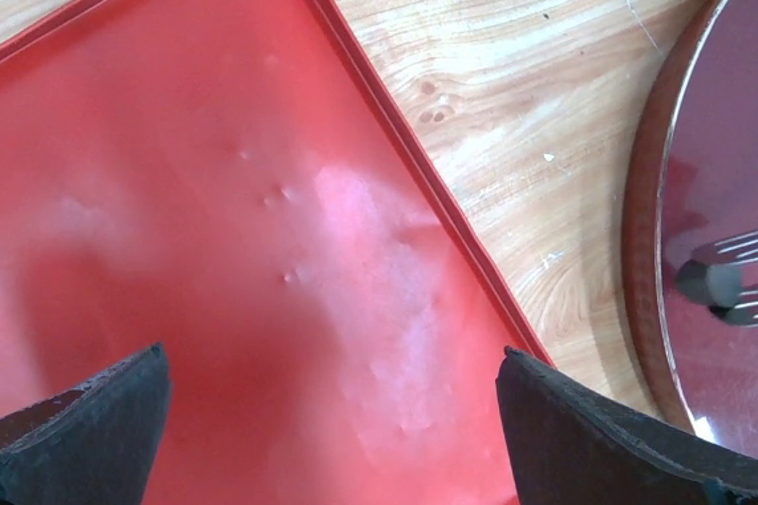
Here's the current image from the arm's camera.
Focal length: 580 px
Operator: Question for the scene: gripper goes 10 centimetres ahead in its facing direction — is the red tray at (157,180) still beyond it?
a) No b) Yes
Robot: a
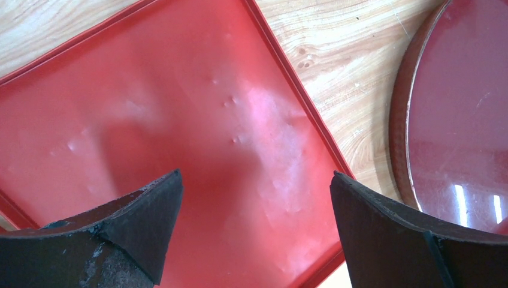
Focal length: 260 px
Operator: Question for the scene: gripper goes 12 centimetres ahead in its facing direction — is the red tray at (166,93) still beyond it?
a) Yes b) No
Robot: b
